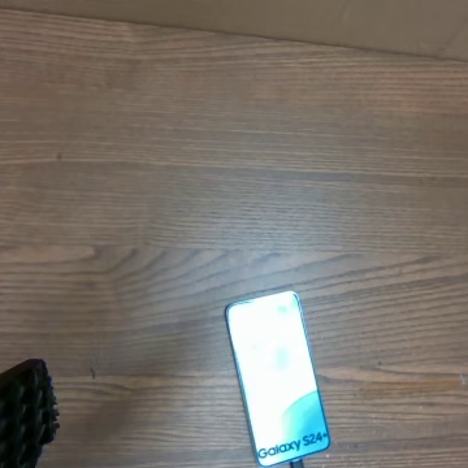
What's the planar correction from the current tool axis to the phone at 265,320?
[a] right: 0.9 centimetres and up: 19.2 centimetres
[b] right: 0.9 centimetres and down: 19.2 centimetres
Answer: b
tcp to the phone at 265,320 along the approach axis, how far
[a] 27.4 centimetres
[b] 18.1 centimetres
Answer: a
